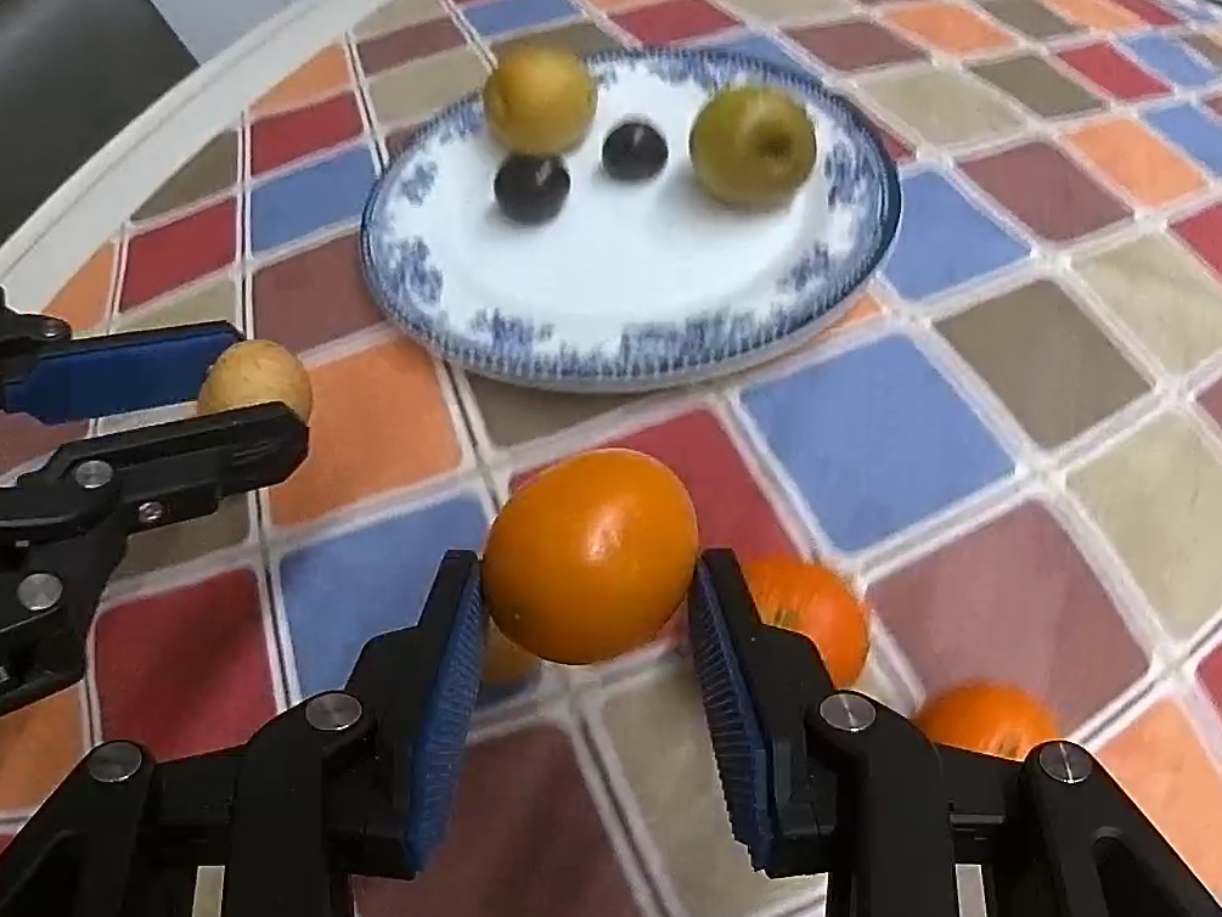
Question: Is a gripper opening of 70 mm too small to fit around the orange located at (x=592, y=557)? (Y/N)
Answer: N

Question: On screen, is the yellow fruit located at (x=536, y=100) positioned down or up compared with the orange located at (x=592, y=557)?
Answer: up

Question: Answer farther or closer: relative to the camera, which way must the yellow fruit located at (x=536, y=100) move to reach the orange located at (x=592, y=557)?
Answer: closer

